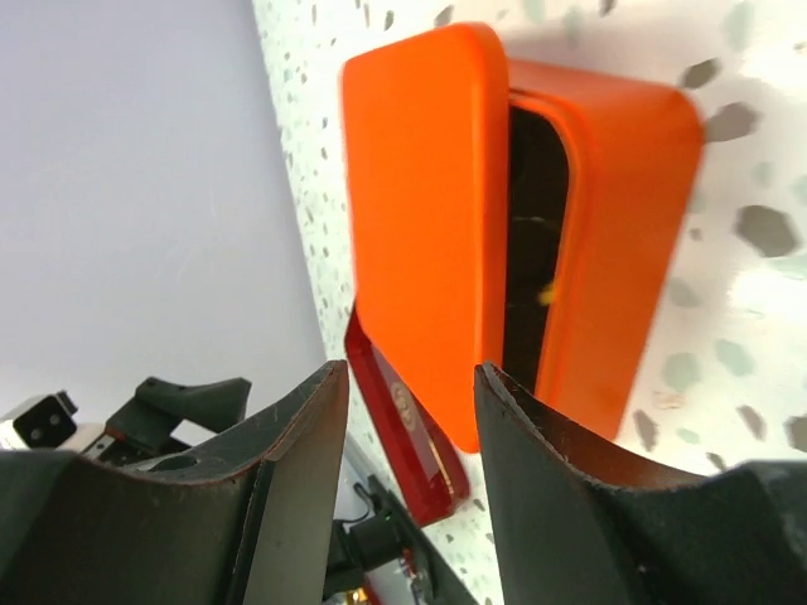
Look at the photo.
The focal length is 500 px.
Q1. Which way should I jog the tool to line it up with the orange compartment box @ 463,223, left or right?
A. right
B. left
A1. A

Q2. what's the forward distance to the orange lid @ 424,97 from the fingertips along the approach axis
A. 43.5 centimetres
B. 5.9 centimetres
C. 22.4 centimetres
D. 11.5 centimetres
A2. D

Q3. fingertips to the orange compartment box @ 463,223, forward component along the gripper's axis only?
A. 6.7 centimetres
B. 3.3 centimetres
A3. A

